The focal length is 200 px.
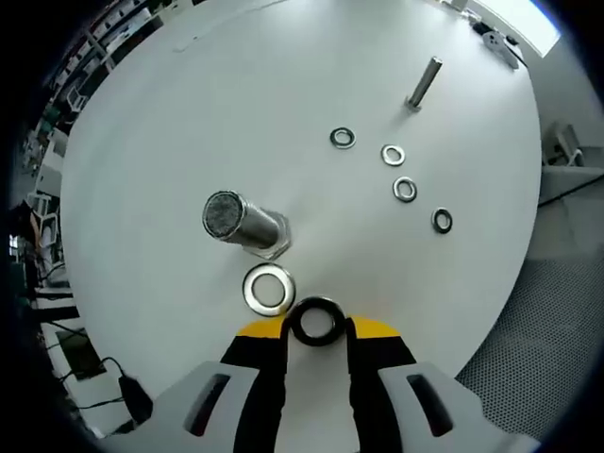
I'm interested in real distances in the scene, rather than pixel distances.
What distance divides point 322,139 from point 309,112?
0.097 ft

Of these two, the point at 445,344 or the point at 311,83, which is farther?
the point at 311,83

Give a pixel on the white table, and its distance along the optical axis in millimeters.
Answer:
(283, 85), 149 millimeters

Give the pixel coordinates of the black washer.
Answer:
(316, 322)

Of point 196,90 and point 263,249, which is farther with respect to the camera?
point 196,90

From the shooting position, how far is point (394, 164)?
136 mm

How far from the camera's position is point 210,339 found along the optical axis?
12.1 cm

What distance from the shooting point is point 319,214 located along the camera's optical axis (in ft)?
0.434

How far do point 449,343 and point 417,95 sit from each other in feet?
0.691

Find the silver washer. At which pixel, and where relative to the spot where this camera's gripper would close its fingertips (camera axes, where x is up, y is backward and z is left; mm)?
(268, 289), offset (11, -2, 28)

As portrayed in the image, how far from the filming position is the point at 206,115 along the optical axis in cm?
14.8

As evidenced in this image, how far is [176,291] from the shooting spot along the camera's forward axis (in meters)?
0.127

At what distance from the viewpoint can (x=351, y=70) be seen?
0.496 ft

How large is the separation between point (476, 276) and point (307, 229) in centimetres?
14.4

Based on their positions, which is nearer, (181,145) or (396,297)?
(396,297)

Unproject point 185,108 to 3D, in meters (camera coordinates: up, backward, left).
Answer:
(0.132, -0.151, 0.140)

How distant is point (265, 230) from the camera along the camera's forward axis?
9.4cm

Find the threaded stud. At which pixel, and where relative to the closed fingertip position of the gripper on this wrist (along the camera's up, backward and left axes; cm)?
[242, 223], offset (5.3, 5.8, 2.3)

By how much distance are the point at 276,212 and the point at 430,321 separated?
138 millimetres

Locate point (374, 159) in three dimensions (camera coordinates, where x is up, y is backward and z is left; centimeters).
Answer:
(5.3, -13.7, -4.4)

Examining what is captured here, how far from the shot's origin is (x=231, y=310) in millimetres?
125
